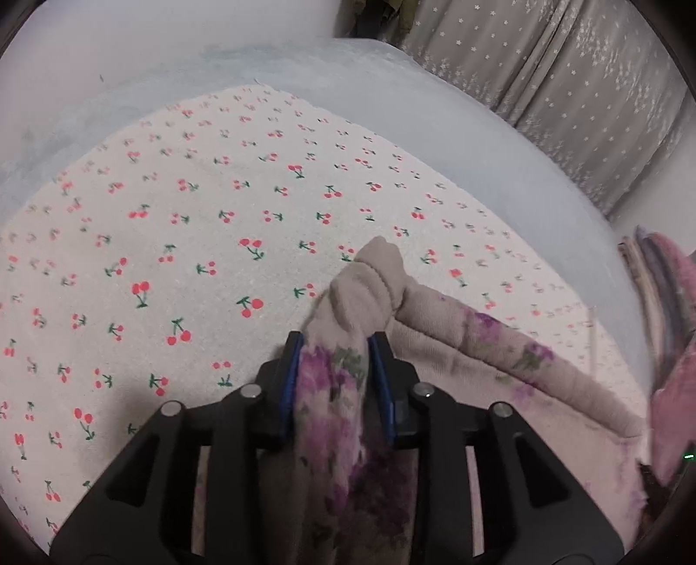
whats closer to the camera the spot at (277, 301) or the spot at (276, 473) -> spot at (276, 473)
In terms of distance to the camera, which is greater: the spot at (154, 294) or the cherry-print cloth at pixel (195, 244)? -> cherry-print cloth at pixel (195, 244)
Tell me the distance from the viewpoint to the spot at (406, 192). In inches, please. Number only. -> 8.7
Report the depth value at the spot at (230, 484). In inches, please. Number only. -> 1.7
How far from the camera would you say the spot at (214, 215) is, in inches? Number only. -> 6.2
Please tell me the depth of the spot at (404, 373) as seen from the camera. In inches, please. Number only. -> 3.6
